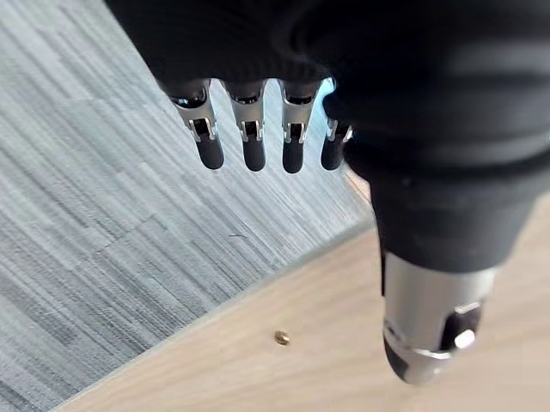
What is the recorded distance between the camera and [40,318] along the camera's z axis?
53.9 cm

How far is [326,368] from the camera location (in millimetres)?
110

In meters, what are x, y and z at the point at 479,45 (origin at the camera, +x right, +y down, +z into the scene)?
(0.027, -0.023, 0.036)

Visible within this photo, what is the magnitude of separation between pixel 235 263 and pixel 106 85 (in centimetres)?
87.8

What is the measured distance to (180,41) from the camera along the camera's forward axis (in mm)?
68

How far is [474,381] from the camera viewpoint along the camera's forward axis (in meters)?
0.087

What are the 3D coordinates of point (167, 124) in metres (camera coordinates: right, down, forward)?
(-0.530, -0.407, 1.194)

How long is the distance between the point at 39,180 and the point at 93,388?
0.686 m

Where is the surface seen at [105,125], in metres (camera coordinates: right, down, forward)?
(-0.636, -0.312, 0.934)

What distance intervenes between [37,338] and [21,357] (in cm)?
4.0

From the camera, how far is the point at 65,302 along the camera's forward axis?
58.5 centimetres

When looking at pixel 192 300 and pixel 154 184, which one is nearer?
pixel 192 300

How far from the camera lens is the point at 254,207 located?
4.381 ft

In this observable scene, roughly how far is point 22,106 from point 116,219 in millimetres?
425

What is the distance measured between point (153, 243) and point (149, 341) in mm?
287

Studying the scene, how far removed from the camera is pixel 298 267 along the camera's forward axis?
0.340 ft

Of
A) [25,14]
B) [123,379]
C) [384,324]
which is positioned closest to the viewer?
[384,324]

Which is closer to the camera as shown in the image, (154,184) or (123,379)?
(123,379)

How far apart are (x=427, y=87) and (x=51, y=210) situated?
0.876 m

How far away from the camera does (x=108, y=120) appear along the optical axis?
3.149 ft

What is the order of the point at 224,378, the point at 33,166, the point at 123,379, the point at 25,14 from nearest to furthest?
the point at 224,378 → the point at 123,379 → the point at 33,166 → the point at 25,14

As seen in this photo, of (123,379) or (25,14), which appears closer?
(123,379)

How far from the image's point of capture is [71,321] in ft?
1.884
